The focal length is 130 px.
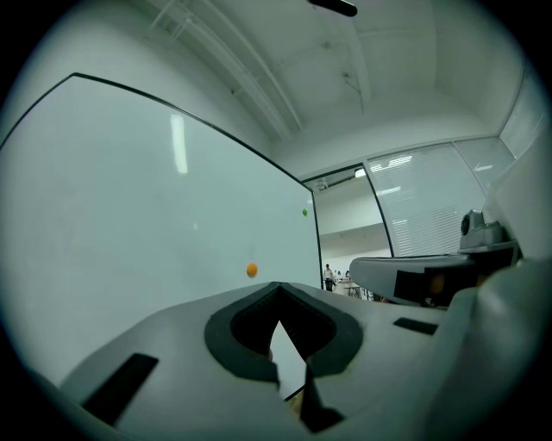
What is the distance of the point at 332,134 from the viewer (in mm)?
1587

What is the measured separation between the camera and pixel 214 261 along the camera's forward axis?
254 millimetres

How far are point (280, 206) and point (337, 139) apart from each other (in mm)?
1695

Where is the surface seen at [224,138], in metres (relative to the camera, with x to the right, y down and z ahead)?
(-0.171, -0.259, 0.358)

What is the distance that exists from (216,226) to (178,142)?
0.237 m

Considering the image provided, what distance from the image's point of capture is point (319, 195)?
3.617m

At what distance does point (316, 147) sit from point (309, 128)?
50.4 centimetres

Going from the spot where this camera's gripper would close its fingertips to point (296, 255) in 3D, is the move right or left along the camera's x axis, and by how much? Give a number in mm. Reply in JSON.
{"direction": "right", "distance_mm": 55}

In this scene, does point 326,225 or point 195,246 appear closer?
point 195,246

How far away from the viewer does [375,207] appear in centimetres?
278.3

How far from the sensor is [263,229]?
14.85 inches

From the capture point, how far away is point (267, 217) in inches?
15.85

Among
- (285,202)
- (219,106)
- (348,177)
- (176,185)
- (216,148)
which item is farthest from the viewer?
(348,177)

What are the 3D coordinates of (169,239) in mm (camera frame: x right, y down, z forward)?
(-205, 39, 202)

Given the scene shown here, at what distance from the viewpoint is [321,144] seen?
1.633 metres

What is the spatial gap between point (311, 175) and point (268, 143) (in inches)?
43.16

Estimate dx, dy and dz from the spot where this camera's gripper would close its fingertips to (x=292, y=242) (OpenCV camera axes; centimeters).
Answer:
(4.3, 2.9, 34.5)

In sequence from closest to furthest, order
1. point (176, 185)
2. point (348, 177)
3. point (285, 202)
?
point (176, 185) < point (285, 202) < point (348, 177)

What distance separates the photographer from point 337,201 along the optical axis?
330.4 cm

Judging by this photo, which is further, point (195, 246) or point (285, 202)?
point (285, 202)

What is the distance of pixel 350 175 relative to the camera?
3.009 metres

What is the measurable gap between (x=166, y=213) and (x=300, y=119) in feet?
8.093

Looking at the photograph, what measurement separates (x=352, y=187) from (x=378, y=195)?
97.17 inches

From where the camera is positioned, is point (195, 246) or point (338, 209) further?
point (338, 209)

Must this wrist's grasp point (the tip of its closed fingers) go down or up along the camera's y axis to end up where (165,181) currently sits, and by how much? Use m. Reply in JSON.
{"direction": "up", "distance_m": 0.133}

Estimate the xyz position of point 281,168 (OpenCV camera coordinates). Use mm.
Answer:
(13, -219, 535)

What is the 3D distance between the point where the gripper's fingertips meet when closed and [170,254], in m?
0.226
